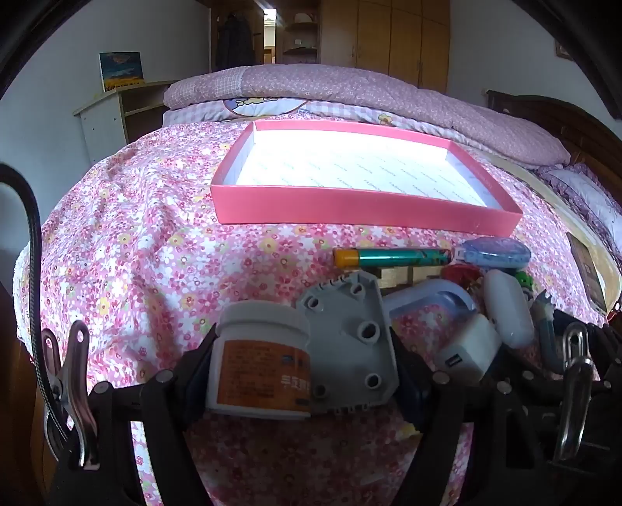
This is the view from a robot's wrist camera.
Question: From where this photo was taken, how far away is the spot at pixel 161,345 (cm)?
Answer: Close to 10 cm.

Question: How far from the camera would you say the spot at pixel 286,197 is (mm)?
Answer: Its depth is about 151 mm.

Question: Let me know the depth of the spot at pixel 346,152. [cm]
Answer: I'd estimate 25 cm.

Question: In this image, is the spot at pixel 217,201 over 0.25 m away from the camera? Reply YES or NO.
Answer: NO.

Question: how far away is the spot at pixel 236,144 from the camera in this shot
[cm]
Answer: Looks like 20 cm.

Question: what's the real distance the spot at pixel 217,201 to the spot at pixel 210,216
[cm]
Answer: They're about 3 cm apart.

